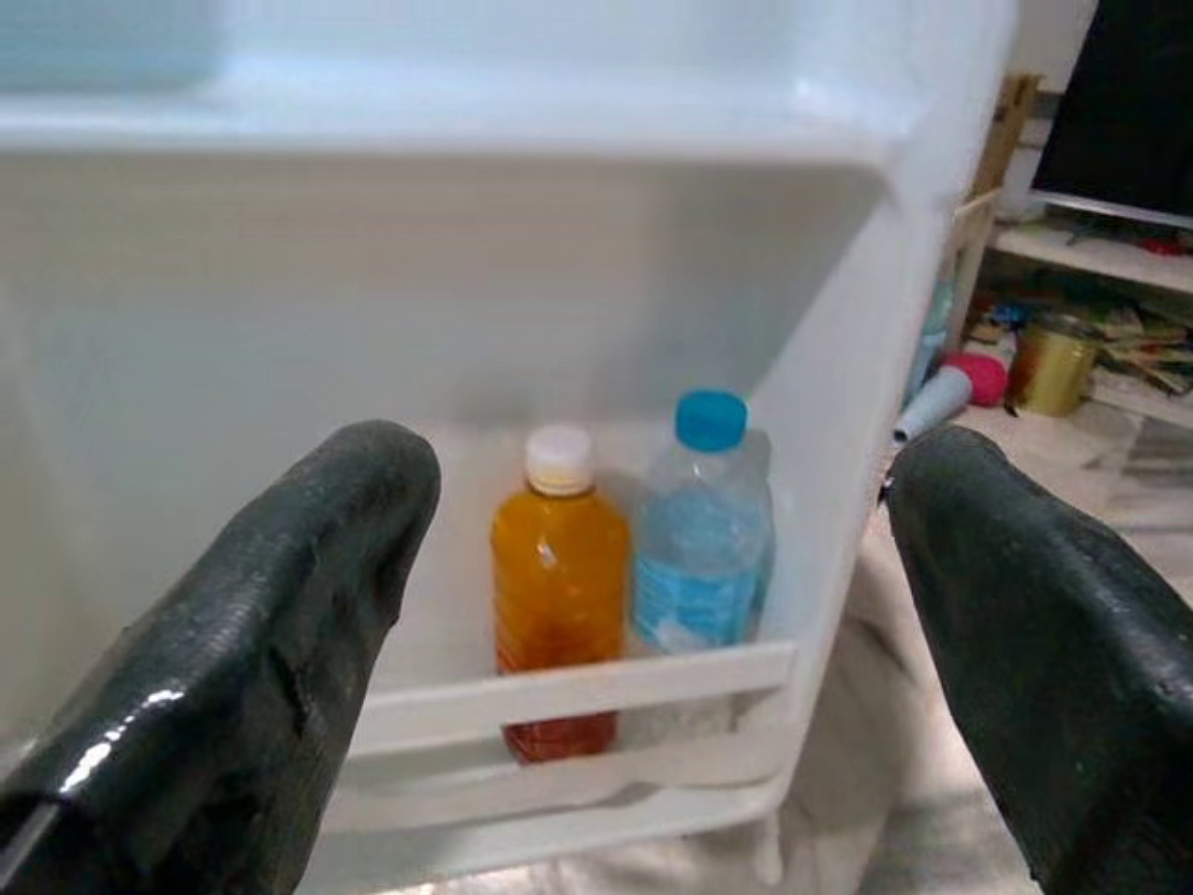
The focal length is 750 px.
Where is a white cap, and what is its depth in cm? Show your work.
Location: (556, 448)
Opposite edges: (559, 426), (559, 495)
Size in pixels = 495 - 426 = 69 px
Actual size ~ 2.9 cm
Depth = focal length * actual size / size in pixels = 750 * 2.9 / 69 = 31.5 cm
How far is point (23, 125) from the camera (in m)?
0.18
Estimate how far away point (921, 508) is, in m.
0.09
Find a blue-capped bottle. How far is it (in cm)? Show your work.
Location: (701, 521)
Opposite edges: (634, 522), (770, 522)
Size in pixels = 770 - 634 = 136 px
Actual size ~ 6.0 cm
Depth = focal length * actual size / size in pixels = 750 * 6.0 / 136 = 33.1 cm
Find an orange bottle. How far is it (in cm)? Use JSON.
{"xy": [562, 541], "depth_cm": 32.5}
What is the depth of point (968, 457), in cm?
8.8
